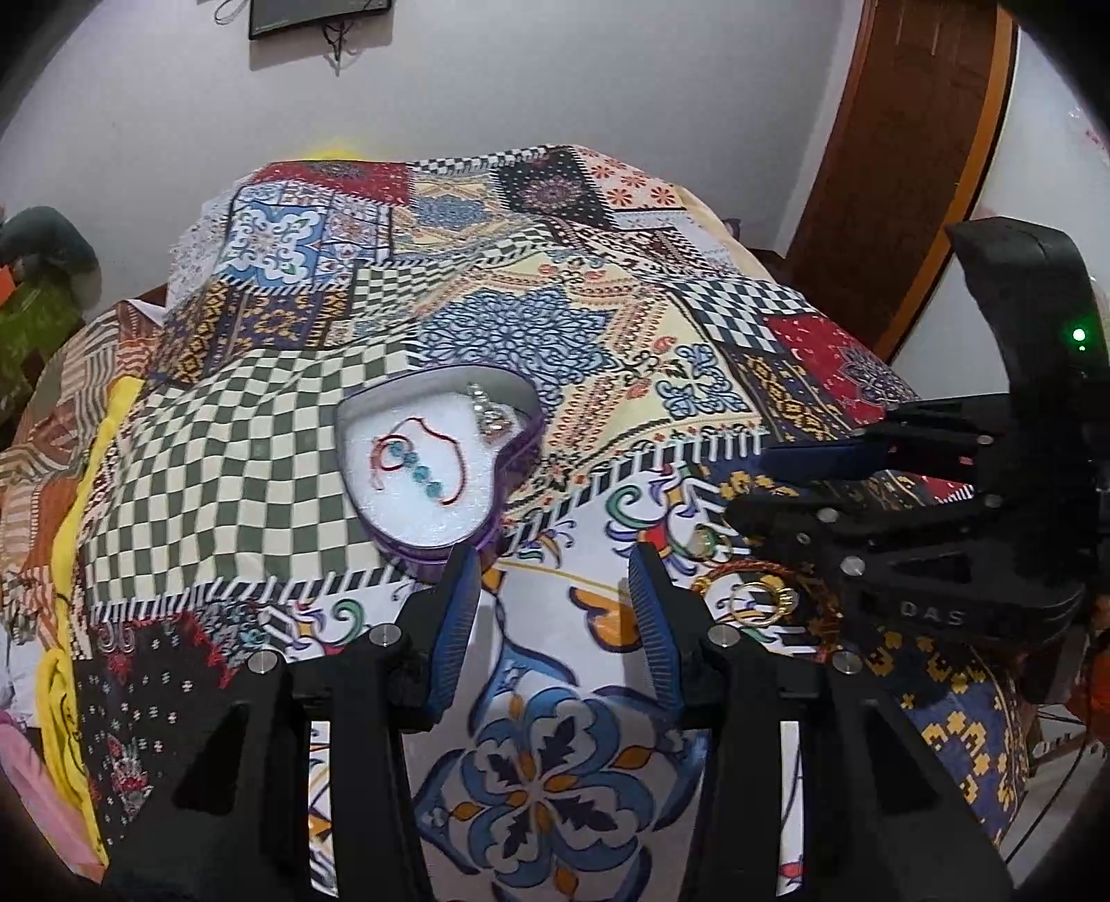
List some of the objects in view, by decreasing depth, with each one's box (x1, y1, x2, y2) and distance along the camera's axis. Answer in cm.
- yellow cloth: [298, 139, 375, 161]; 90.8 cm
- yellow cloth: [673, 185, 775, 282]; 52.1 cm
- silver jewelry piece: [468, 382, 511, 442]; 19.4 cm
- purple heart-shaped box: [336, 365, 544, 583]; 18.6 cm

